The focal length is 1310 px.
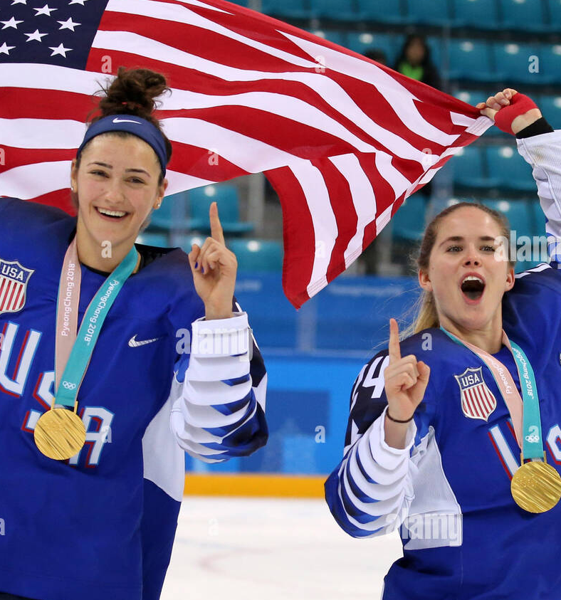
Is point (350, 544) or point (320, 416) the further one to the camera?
point (320, 416)

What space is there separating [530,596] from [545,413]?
381 millimetres

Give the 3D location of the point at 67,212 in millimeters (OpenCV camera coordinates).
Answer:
(-512, -211, 3146)

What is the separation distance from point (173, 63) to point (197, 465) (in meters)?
6.82

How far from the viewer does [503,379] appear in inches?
101

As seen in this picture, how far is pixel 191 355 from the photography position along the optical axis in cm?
230

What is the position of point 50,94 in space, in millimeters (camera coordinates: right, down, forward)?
(-579, -518, 3313)

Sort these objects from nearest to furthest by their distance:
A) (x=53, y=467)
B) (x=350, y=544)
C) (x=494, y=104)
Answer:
(x=53, y=467), (x=494, y=104), (x=350, y=544)

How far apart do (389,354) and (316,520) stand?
259 inches

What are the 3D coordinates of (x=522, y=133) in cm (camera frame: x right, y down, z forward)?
(55, -38, 302)

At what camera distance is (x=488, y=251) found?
8.74ft

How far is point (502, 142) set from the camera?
11.5 m

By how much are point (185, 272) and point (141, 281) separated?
0.29ft

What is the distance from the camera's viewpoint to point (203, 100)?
11.2 feet

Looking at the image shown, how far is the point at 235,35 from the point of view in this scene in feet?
11.6

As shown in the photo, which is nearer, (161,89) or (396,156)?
(161,89)

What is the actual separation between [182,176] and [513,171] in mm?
8787

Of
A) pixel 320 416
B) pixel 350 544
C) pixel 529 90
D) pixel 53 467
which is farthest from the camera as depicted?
pixel 529 90

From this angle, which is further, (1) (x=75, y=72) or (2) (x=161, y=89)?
(1) (x=75, y=72)

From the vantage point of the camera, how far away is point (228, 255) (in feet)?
7.66

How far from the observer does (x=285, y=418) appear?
954cm

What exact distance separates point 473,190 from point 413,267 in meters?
8.48

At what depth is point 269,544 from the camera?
308 inches
